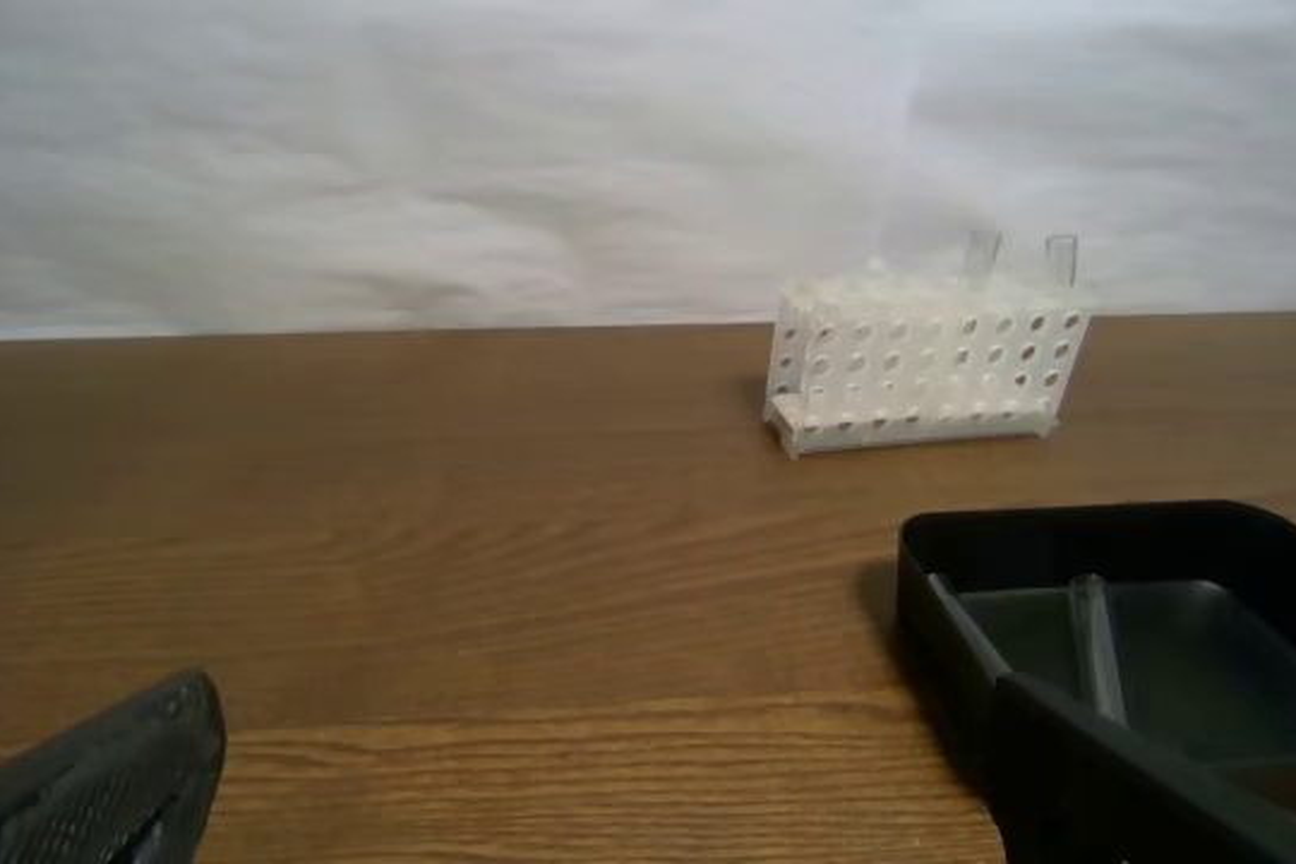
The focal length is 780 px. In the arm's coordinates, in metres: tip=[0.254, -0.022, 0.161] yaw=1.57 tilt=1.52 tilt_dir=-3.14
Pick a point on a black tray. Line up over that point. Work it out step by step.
Black tray: at (1179, 610)
Going straight down, the gripper lands: below the image
Offset right in the image ≈ 0.259 m
Offset up in the image ≈ 0.222 m
Image right, in the arm's axes = (cos(yaw), sin(yaw)) = (cos(1.57), sin(1.57)) = (0.001, 1.000)
Image up, in the arm's axes = (-sin(yaw), cos(yaw)) = (-1.000, 0.001)
Move = offset right × image right + offset up × image up = 0.259 × (0.001, 1.000) + 0.222 × (-1.000, 0.001) = (-0.222, 0.259) m
Goal = tip + move = (0.254, -0.022) + (-0.222, 0.259) = (0.032, 0.237) m
Length of the move = √((-0.222)² + 0.259²) = 0.341 m
Already lined up (within 0.02 m)? 0.341 ≥ 0.02, so no
